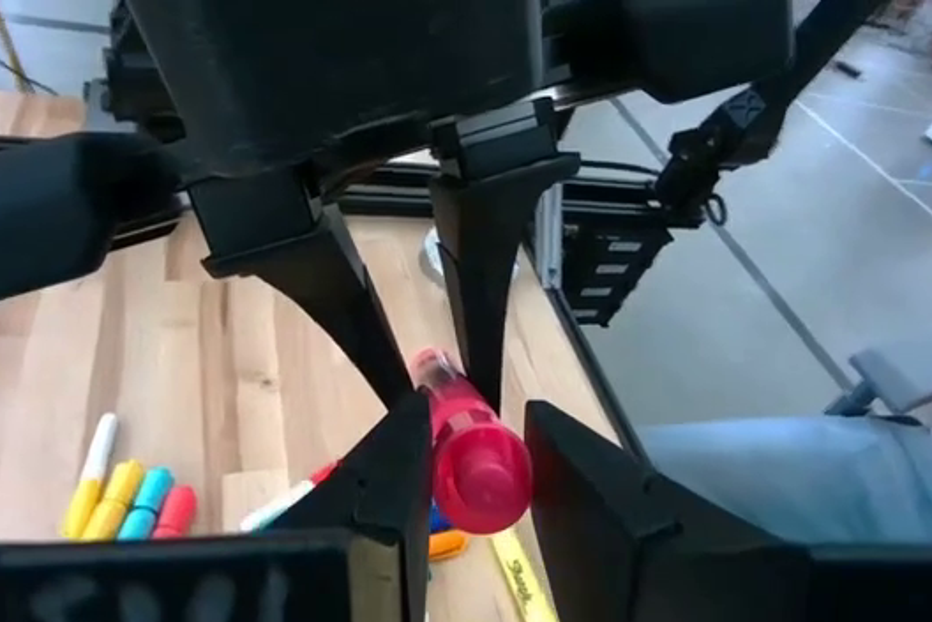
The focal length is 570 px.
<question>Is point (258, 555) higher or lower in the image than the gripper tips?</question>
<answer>In the image, point (258, 555) appears lower than the gripper tips.</answer>
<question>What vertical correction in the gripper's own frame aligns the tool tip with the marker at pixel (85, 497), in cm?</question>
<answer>The up/down move of the end effector in its own frame that lines it up with the marker at pixel (85, 497) is 16.0 centimetres down.</answer>
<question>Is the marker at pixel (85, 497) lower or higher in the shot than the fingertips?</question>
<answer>In the shot, the marker at pixel (85, 497) appears lower than the fingertips.</answer>
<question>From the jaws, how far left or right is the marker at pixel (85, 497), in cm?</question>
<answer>Roughly 22.1 centimetres left for the marker at pixel (85, 497).</answer>
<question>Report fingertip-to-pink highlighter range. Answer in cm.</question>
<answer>About 1.5 centimetres from the pink highlighter.</answer>
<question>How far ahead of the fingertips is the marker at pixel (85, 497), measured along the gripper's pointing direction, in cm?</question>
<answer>The marker at pixel (85, 497) is 18.9 centimetres ahead.</answer>
